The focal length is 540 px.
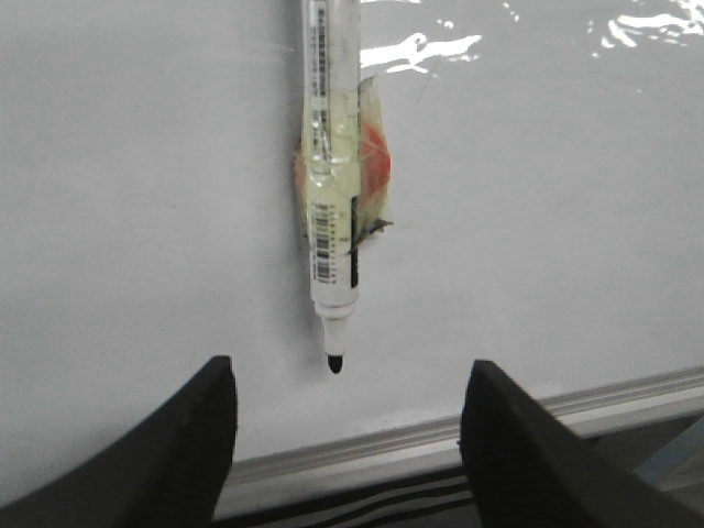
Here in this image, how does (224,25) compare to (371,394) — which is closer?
(224,25)

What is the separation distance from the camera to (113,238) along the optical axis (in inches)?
6.55

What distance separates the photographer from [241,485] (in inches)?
7.78

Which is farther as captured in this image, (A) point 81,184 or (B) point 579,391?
(B) point 579,391

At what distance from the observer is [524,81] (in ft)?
0.576

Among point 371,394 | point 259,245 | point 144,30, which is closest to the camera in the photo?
point 144,30

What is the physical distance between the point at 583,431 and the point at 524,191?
103mm

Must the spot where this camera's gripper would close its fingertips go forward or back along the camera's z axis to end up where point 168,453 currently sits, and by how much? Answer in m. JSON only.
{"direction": "back", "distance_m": 0.041}

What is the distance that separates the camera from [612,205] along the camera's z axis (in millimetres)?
194

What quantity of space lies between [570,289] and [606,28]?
0.090 metres

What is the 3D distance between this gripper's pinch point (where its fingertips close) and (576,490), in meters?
0.054

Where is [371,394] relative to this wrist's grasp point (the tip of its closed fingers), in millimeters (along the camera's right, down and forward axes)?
(7, 23, 82)

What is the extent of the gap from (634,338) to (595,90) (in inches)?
3.85

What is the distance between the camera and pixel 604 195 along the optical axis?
0.631ft

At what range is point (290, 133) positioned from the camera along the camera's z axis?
0.166 metres

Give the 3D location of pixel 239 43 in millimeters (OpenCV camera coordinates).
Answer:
(-33, -57, 157)

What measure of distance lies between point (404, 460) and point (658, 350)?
110mm

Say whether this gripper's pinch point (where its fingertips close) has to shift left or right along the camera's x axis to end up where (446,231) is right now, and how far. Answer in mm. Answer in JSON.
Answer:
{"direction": "right", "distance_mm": 32}

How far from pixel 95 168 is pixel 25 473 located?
107 millimetres

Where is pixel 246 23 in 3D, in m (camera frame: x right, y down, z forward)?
(-0.030, -0.062, 0.156)

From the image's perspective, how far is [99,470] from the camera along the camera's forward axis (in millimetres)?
71

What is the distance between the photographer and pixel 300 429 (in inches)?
7.76

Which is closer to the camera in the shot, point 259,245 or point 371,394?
point 259,245

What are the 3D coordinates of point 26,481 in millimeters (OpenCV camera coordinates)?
(-109, 80, 182)

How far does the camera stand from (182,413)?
87 mm

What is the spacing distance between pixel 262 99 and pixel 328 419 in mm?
115

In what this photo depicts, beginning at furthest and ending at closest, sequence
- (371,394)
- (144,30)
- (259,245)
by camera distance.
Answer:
(371,394) > (259,245) > (144,30)
